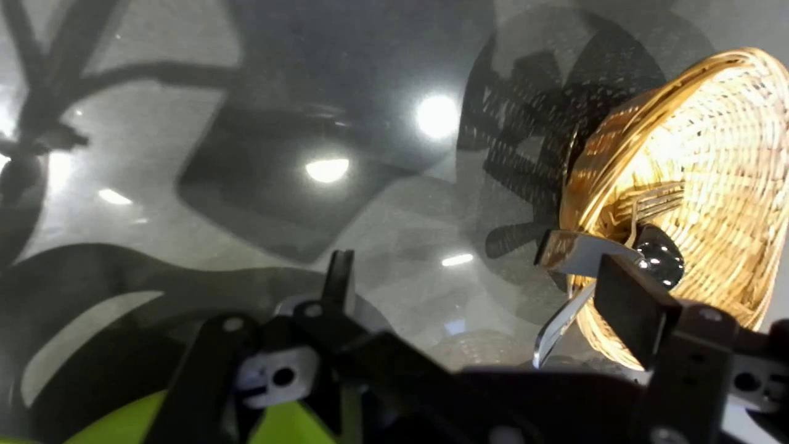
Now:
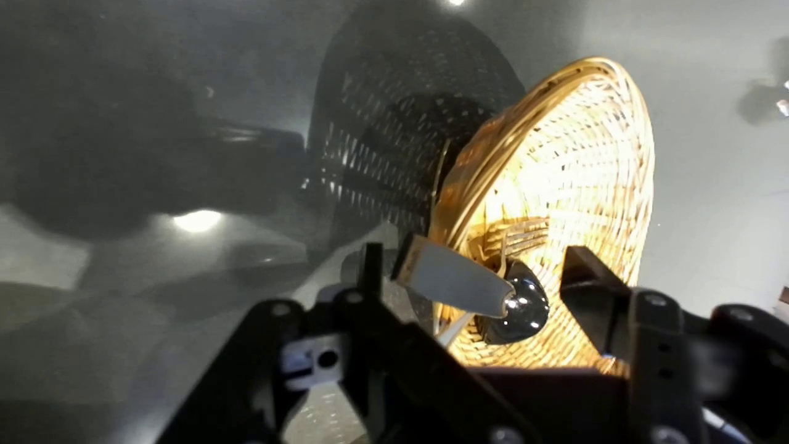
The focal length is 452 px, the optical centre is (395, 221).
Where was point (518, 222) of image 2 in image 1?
[650, 188]
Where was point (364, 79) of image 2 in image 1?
[500, 88]
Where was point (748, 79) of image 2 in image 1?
out of view
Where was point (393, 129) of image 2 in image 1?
[526, 124]
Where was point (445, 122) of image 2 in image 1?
[574, 109]
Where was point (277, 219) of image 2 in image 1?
[435, 210]
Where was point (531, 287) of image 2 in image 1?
[664, 249]
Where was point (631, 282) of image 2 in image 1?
[777, 241]
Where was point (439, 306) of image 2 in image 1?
[572, 276]
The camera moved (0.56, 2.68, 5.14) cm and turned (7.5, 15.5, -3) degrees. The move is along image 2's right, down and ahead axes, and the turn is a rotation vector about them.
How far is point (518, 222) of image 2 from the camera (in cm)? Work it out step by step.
Match in image 1: (650, 188)
Lens distortion: small
With the camera's turn undone = (650, 188) rotated by (-7.5, -15.5, 3) degrees = (507, 257)
Disparity in y = 257 − 222 = 35 px
Pixels from centre = 257 − 221 = 36 px
Depth = (focal length × move down − pixels from centre × move ahead) / disparity = (452 × 2.68 − 36 × 5.14) / 35 = (1211.36 − 185.04) / 35 = 1026.32 / 35 = 29.3 cm
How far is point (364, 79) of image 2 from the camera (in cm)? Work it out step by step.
Match in image 1: (500, 88)
Lens distortion: small
With the camera's turn undone = (500, 88) rotated by (-7.5, -15.5, 3) degrees = (380, 155)
Disparity in y = 155 − 79 = 76 px
Pixels from centre = 155 − 221 = -66 px
Depth = (focal length × move down − pixels from centre × move ahead) / disparity = (452 × 2.68 − (-66) × 5.14) / 76 = (1211.36 − (-339.24)) / 76 = 1550.6 / 76 = 20.4 cm
